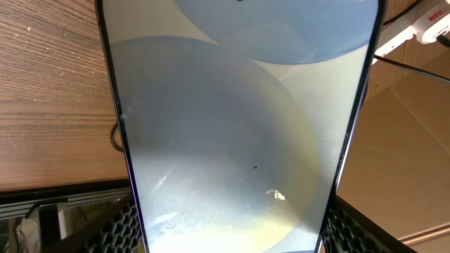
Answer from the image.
How much lateral travel brings the tool tip in line with the phone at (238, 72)? I need it in cm. Use signs: + is left.

-0.5

What depth does the camera see the phone at? I need it in cm.

6.6

Up or down, and how much, to bring the fingers in line with the phone in the wrist camera picture? I need it in cm. Use signs: + is up.

+5.7

